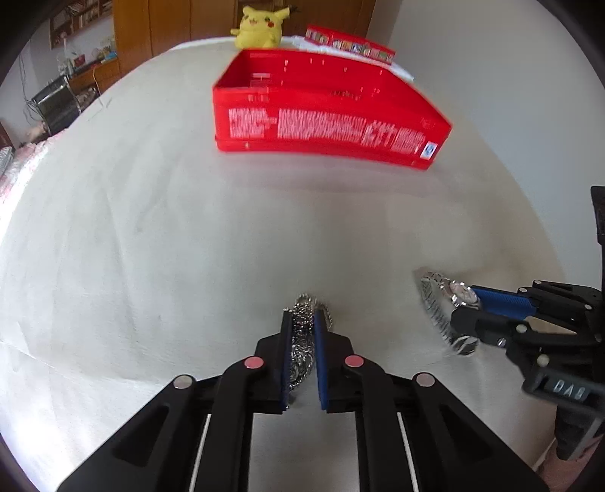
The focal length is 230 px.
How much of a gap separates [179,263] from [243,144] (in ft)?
0.418

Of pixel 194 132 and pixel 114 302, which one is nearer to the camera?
pixel 114 302

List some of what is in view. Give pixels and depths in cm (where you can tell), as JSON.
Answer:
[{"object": "flat red tin", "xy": [349, 41]}, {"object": "yellow plush toy", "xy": [259, 27]}, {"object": "silver chain", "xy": [301, 333]}, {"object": "red box", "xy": [321, 125], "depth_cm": 18.7}]

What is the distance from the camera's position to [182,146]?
7.89 inches

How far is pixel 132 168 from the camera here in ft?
0.585

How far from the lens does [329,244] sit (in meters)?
0.167

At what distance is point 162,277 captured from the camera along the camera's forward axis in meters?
0.135

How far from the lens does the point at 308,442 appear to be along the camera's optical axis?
101 millimetres

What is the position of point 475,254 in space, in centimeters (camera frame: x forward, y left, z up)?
(18.9, -17.5, 0.3)

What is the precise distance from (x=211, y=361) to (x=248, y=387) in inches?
2.41

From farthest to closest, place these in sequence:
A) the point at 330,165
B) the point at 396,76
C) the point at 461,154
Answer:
the point at 461,154 → the point at 396,76 → the point at 330,165

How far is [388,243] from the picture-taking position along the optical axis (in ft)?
0.576

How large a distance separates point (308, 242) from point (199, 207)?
0.294ft

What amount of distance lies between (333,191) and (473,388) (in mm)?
205

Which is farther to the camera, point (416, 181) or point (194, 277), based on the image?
point (416, 181)

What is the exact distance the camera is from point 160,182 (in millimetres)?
173

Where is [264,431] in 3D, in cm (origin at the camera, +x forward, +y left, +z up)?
(10.1, 2.1, -9.6)

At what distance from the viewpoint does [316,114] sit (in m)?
0.176
